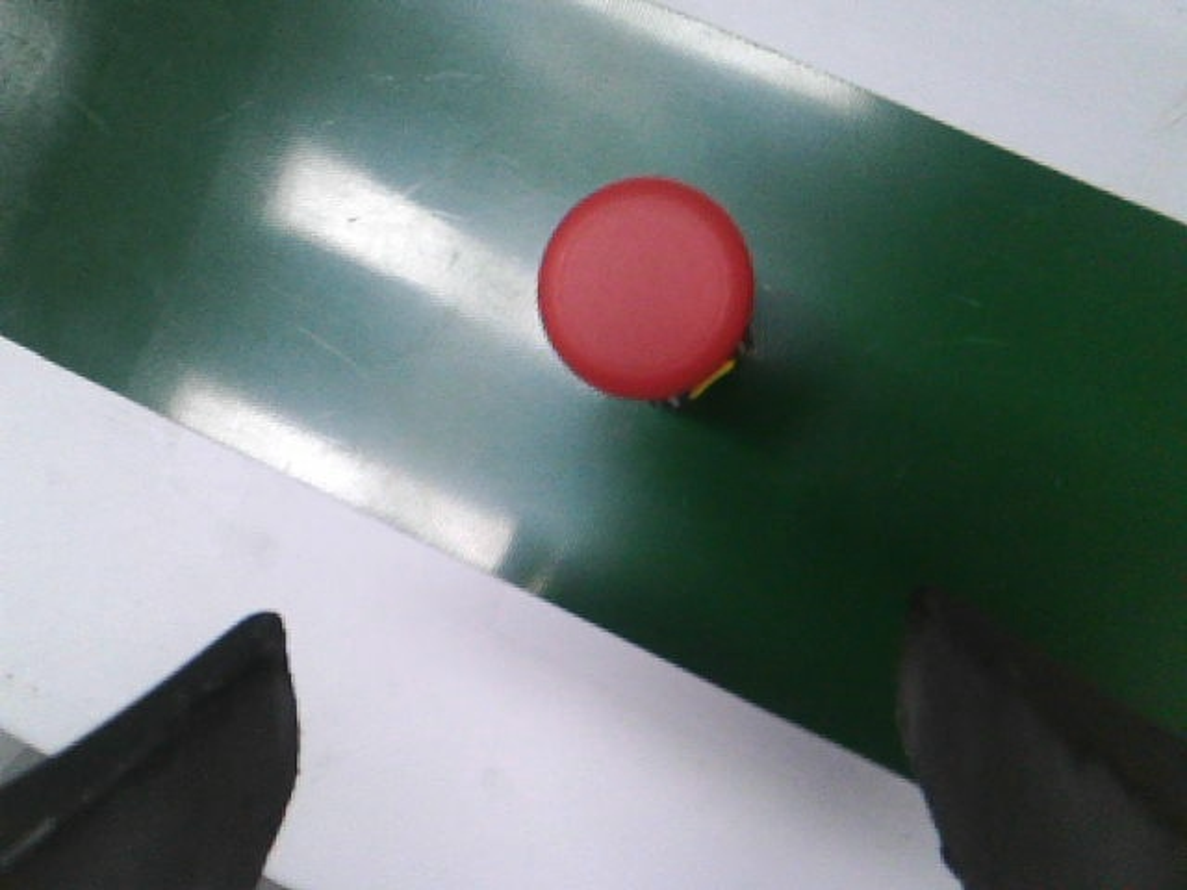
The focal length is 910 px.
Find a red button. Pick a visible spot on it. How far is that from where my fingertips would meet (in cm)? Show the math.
Where the fingertips would meet: at (611, 674), depth ≈ 11.7 cm
Red button: at (648, 290), depth ≈ 12.3 cm
Forward = object depth − fingertip depth = 12.3 − 11.7 = 0.6 cm
Right of the fingertips ≈ 0.5 cm
Down from the fingertips ≈ -5.0 cm
Total distance = √(forward² + right² + down²) = √(0.6² + 0.5² + (-5.0)²) = 5.1 cm
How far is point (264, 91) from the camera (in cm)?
24.1
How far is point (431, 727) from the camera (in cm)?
31.5
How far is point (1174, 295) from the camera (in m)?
0.218
